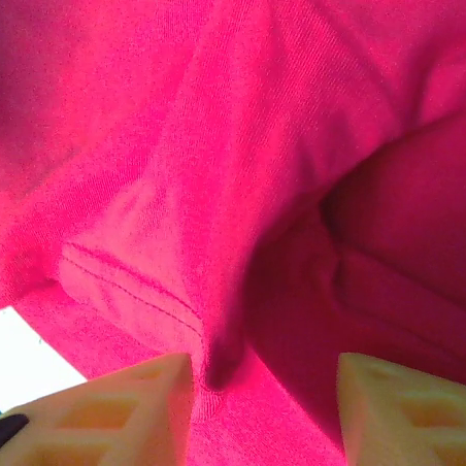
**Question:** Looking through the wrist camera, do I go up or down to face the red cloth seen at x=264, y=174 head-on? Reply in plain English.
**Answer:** Aiming the end effector at the red cloth seen at x=264, y=174 requires, in the camera image, a move up.

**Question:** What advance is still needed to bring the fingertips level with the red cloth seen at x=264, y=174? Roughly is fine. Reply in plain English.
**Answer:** In the pointing direction, the distance still to close between the jaws and the red cloth seen at x=264, y=174 is 5 mm.

